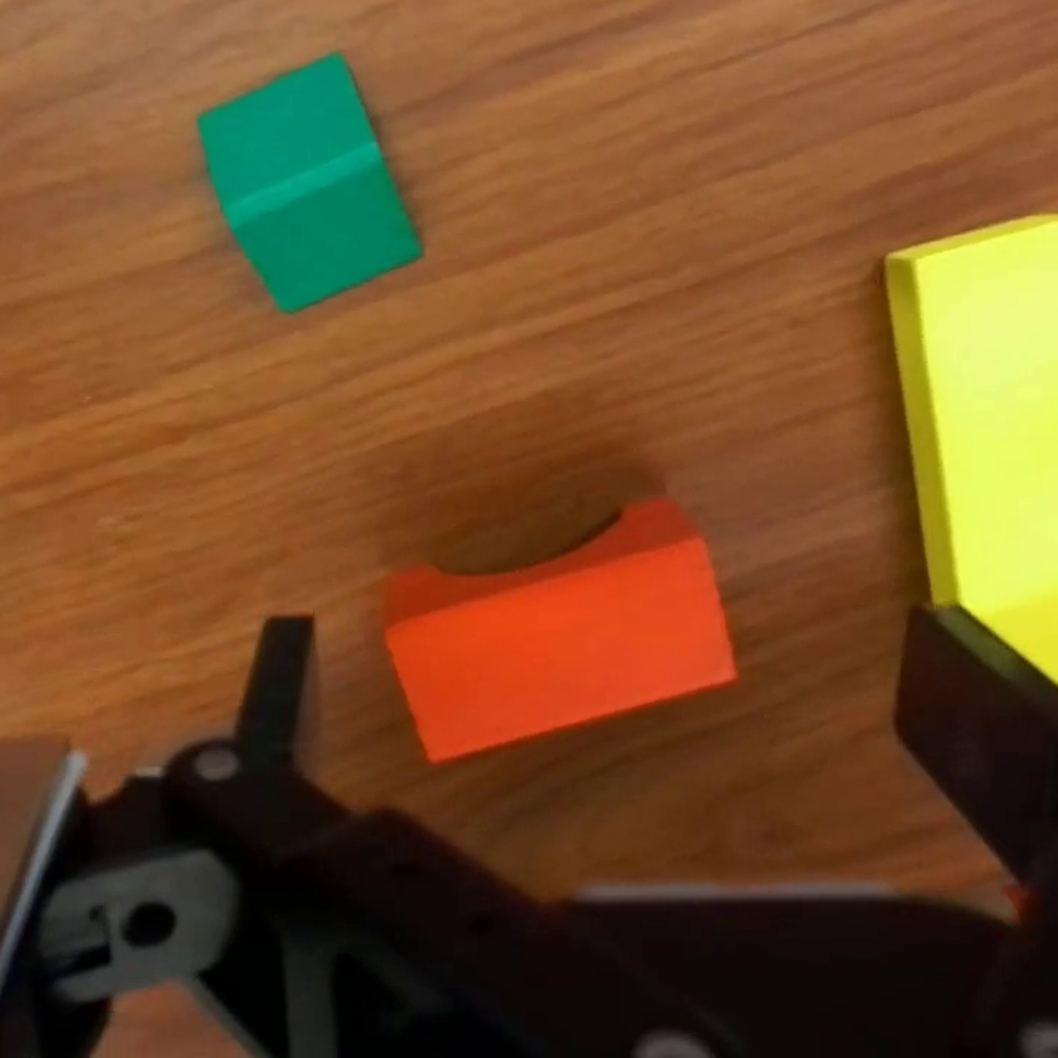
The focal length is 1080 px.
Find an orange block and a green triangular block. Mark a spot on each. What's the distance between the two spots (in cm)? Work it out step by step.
Orange block: pixel (570, 654), depth ~ 20.0 cm
Green triangular block: pixel (315, 184), depth ~ 18.6 cm
Difference across the image ~ 9.5 cm
Depth difference = 20.0 - 18.6 = 1.4 cm
Total distance = sqrt(difference across the image**2 + depth difference**2) = sqrt(9.5**2 + 1.4**2) = 9.6 cm
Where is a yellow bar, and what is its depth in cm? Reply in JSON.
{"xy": [1020, 440], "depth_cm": 19.8}
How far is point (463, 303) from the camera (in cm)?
21.2
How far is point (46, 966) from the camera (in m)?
0.10
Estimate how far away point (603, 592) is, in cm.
19.6
